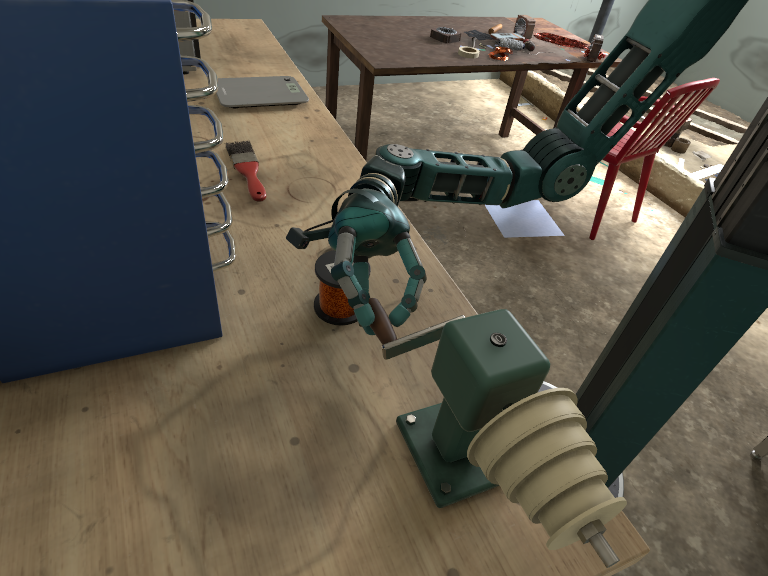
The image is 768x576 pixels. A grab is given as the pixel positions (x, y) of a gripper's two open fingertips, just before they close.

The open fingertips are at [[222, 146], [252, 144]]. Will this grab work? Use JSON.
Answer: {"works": false, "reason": "slips"}

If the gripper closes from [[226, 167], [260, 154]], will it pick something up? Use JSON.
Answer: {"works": true}

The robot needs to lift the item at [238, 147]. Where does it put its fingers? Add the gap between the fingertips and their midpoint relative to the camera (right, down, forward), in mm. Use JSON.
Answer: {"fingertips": [[231, 173], [264, 170]], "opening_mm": 67, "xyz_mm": [-275, -235, 1020]}

